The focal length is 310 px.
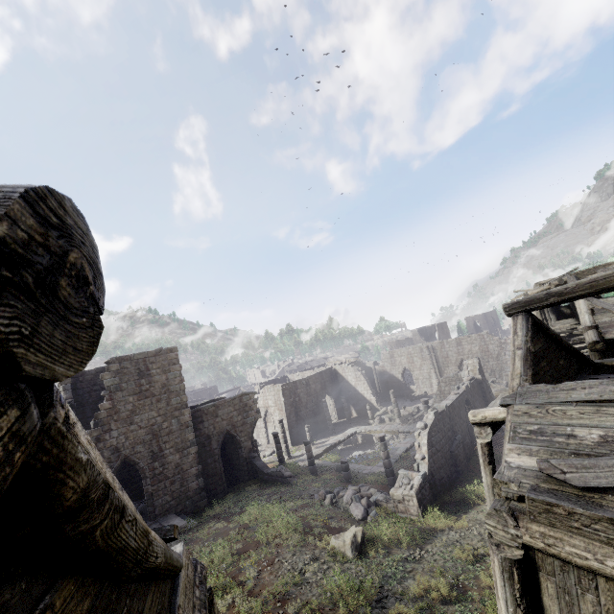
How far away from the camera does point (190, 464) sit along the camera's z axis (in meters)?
19.7

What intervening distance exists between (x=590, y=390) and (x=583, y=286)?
3.09 m

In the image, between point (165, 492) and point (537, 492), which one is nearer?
point (537, 492)

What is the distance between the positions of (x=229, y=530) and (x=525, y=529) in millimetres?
14634

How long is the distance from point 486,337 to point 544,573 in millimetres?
38336

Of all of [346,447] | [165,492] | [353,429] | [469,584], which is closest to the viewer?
[469,584]

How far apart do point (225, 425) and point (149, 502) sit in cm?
655

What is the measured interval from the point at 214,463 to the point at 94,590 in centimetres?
2324

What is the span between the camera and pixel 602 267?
16688mm

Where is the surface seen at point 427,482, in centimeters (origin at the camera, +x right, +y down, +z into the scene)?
(591, 860, 1508)

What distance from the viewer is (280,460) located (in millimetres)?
25516

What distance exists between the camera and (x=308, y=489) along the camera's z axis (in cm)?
1942

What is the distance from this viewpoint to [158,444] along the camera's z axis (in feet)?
61.6

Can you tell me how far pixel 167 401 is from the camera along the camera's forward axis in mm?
19750

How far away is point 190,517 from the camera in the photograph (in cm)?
1811

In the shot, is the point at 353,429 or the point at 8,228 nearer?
the point at 8,228

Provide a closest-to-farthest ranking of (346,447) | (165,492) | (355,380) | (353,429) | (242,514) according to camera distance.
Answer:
(242,514) → (165,492) → (346,447) → (353,429) → (355,380)

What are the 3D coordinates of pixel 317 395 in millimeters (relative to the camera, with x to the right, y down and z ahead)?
(1290, 11364, 39312)

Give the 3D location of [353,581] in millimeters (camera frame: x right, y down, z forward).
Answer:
(1434, 8470, 9461)

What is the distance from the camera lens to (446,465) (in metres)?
17.5

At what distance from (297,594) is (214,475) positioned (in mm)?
13910

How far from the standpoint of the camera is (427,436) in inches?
671

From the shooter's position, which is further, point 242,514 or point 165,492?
point 165,492
